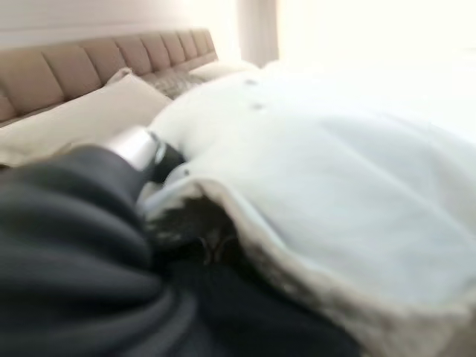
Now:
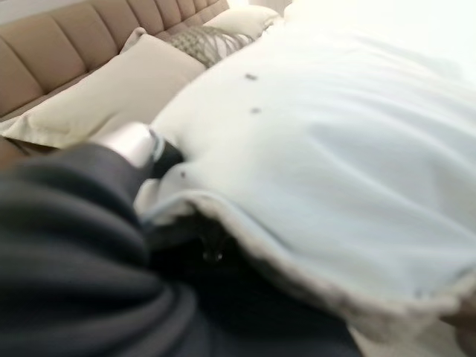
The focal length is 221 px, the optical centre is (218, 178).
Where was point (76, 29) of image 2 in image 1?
[62, 63]
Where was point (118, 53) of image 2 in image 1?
[100, 88]
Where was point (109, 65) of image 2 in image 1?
[89, 96]
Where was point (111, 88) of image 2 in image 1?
[81, 118]
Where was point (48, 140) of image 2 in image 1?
[9, 158]
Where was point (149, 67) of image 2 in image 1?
[124, 103]
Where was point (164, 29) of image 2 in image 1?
[152, 71]
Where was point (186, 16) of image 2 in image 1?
[175, 63]
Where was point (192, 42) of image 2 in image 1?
[172, 85]
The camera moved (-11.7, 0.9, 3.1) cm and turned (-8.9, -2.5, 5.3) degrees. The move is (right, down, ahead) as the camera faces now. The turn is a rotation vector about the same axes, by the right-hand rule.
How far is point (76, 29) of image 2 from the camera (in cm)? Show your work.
In image 1: (62, 63)
Lens distortion: small
Corrected for the turn = (62, 63) rotated by (8.9, 2.5, -5.3) degrees = (50, 36)
Disparity in x = 50 - 76 = -26 px
Pixels from centre = 50 - 218 = -168 px
Depth = (focal length * move right - pixels from centre * move ahead) / disparity = (221 * (-11.7) - (-168) * 3.1) / (-26) = (-2585.7 - (-520.8)) / (-26) = -2064.9 / (-26) = 79.4 cm
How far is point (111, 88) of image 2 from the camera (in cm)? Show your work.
In image 1: (81, 118)
Lens distortion: small
Corrected for the turn = (81, 118) rotated by (8.9, 2.5, -5.3) degrees = (81, 95)
Disparity in x = 81 - 111 = -30 px
Pixels from centre = 81 - 218 = -137 px
Depth = (focal length * move right - pixels from centre * move ahead) / disparity = (221 * (-11.7) - (-137) * 3.1) / (-30) = (-2585.7 - (-424.7)) / (-30) = -2161 / (-30) = 72.0 cm
